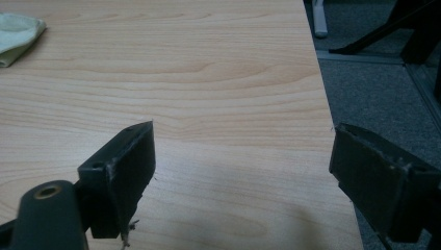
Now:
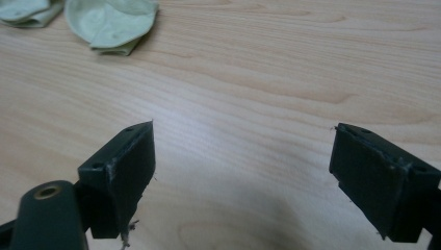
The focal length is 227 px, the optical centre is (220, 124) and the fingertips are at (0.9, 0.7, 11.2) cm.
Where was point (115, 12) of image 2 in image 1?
out of view
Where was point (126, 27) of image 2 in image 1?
[6, 42]
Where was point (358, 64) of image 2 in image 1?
[217, 43]
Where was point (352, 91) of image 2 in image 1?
[211, 61]
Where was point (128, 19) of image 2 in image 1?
[9, 36]
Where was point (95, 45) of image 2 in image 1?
out of view
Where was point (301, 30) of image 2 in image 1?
[174, 27]
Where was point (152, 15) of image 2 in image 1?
[34, 29]
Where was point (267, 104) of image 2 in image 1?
[139, 82]
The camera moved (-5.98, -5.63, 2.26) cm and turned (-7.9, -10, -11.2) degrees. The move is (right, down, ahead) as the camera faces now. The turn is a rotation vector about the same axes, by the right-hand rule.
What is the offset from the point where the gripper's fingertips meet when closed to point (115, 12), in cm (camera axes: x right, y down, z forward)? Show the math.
Match in image 1: out of view, so can't triangulate
Depth by eye ≈ 24.8 cm
Right of the camera ≈ -11.5 cm
Down from the camera ≈ -12.4 cm
From the fingertips = (right, down, depth) − fingertips = (-11.5, -12.4, 24.8) − (0.9, 0.7, 11.2) = (-12.4, -13.1, 13.6) cm
If I closed now, would that point be between the fingertips? no
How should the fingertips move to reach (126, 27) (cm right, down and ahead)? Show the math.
Match in image 1: (6, 42)
Lens distortion: small
With the camera's turn undone = (6, 42) rotated by (7.9, 10, 11.2) degrees = (80, -17)
Disparity in x = 80 − 126 = -46 px
Pixels from centre = 80 − 220 = -140 px
Depth = (focal length × move right − pixels from centre × move ahead) ÷ disparity = (227 × (-5.98) − (-140) × 2.26) ÷ (-46) = (-1357.46 − (-316.4)) ÷ (-46) = -1041.06 ÷ (-46) = 22.6 cm
Right of the camera = (x − centre x) × depth ÷ focal length = (126 − 220) × 22.6 ÷ 227 = -9.4 cm
Down from the camera = (y − centre y) × depth ÷ focal length = (27 − 124) × 22.6 ÷ 227 = -9.7 cm
From the fingertips = (right, down, depth) − fingertips = (-9.4, -9.7, 22.6) − (0.9, 0.7, 11.2) = (-10.3, -10.4, 11.4) cm
If I closed now, would that point be between the fingertips? no
